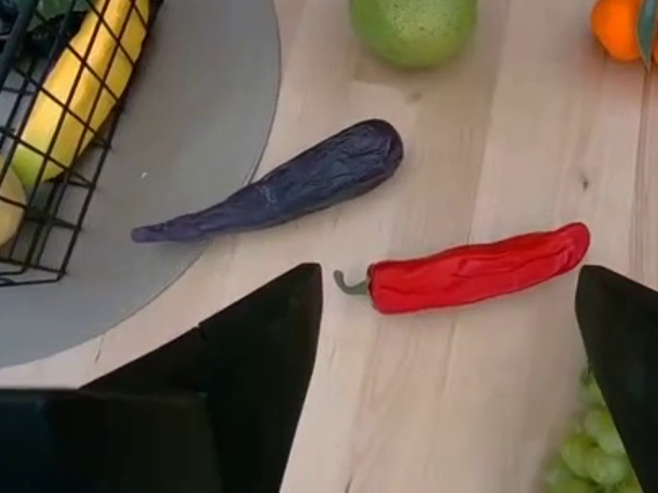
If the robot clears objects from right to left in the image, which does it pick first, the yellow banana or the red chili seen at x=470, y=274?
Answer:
the red chili
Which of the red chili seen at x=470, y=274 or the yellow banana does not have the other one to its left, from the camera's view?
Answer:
the yellow banana
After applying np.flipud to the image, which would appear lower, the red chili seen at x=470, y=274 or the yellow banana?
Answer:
the yellow banana
